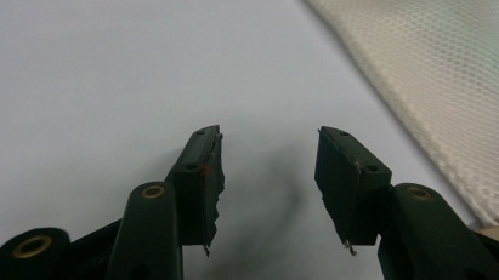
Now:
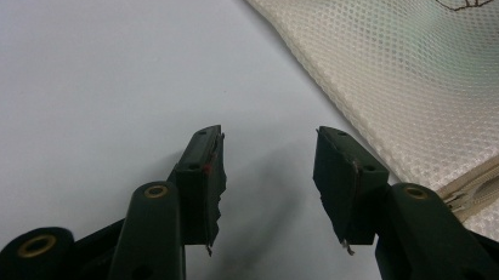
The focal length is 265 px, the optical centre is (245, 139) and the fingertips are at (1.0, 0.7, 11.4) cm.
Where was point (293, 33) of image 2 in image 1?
[357, 39]
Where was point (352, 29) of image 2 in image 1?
[421, 39]
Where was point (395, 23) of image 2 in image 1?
[468, 35]
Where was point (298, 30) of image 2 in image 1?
[362, 36]
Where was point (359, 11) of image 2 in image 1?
[430, 21]
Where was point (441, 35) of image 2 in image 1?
out of view
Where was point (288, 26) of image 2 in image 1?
[352, 31]
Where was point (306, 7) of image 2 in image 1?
[373, 14]
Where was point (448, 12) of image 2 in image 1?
out of view
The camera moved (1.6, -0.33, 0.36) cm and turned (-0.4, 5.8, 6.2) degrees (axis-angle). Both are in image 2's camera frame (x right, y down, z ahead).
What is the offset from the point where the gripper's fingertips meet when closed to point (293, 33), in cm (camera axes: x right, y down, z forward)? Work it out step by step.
Match in image 1: (357, 39)
Lens distortion: small
Corrected for the turn = (357, 39) rotated by (0.4, -5.8, -6.2) degrees = (316, 31)
Parallax in x = 316 - 293 = 23 px
Pixels from centre = 316 - 245 = 71 px
Depth = (focal length · move right - pixels from centre · move ahead) / parallax = (265 · 1.6 - 71 · 0.36) / 23 = (424 - 25.56) / 23 = 398.44 / 23 = 17.3 cm
Right of the camera = (x - centre x) · depth / focal length = (293 - 245) · 17.3 / 265 = 3.1 cm
Down from the camera = (y - centre y) · depth / focal length = (33 - 139) · 17.3 / 265 = -6.9 cm
Offset = (right, down, depth) - fingertips = (3.1, -6.9, 17.3) - (1.0, 0.7, 11.4) = (2.1, -7.6, 5.9) cm
Between the fingers? no
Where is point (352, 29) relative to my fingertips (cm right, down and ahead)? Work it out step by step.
Match in image 1: (421, 39)
Lens distortion: small
Corrected for the turn = (421, 39) rotated by (0.4, -5.8, -6.2) degrees = (374, 27)
Parallax in x = 374 - 352 = 22 px
Pixels from centre = 374 - 245 = 129 px
Depth = (focal length · move right - pixels from centre · move ahead) / parallax = (265 · 1.6 - 129 · 0.36) / 22 = (424 - 46.44) / 22 = 377.56 / 22 = 17.2 cm
Right of the camera = (x - centre x) · depth / focal length = (352 - 245) · 17.2 / 265 = 6.9 cm
Down from the camera = (y - centre y) · depth / focal length = (29 - 139) · 17.2 / 265 = -7.1 cm
Offset = (right, down, depth) - fingertips = (6.9, -7.1, 17.2) - (1.0, 0.7, 11.4) = (5.9, -7.8, 5.8) cm
Between the fingers? no
